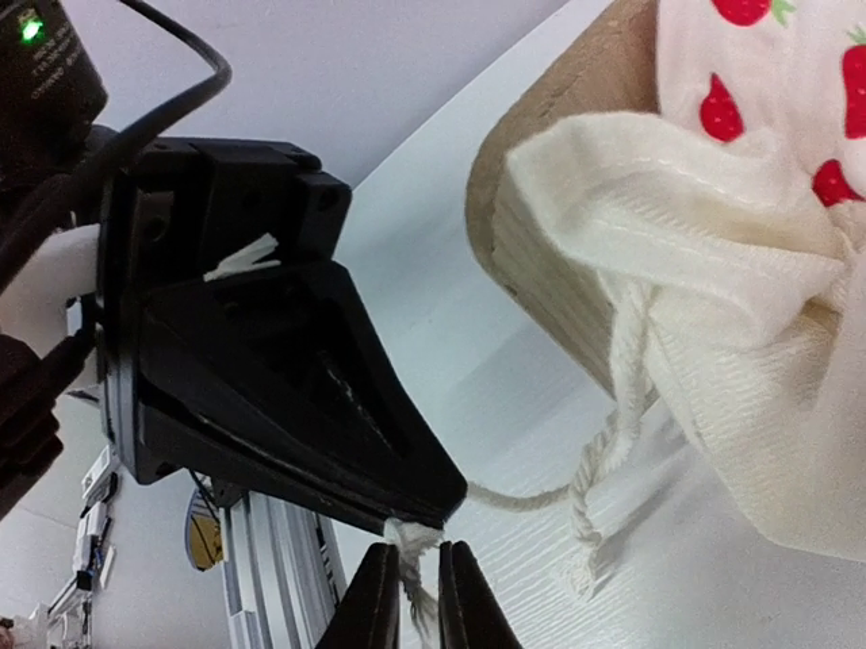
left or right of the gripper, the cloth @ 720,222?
right
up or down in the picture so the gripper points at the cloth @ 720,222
up
